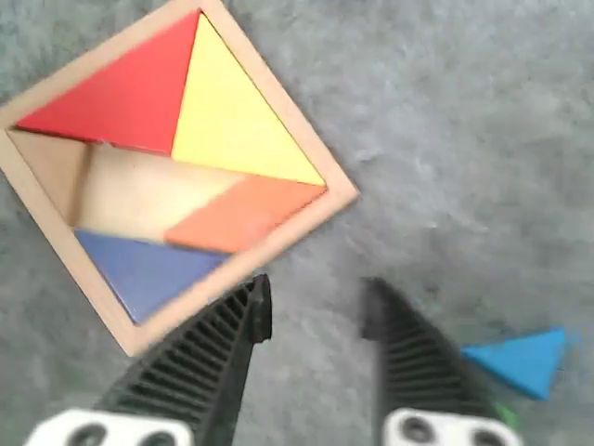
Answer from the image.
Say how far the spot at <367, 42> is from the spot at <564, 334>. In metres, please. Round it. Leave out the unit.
0.16

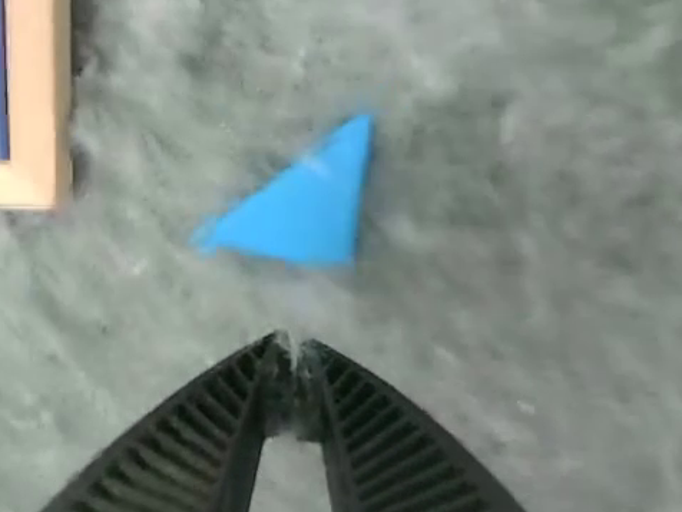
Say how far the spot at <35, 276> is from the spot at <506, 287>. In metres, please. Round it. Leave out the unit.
0.11

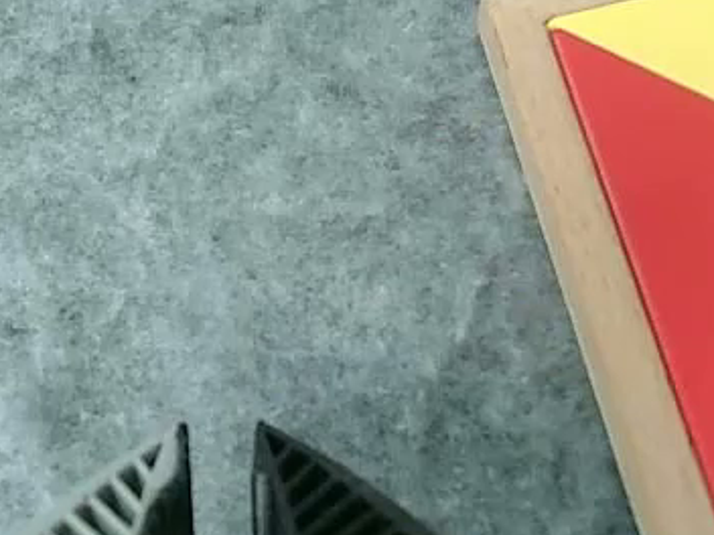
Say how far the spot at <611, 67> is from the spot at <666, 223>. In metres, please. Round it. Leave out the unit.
0.03

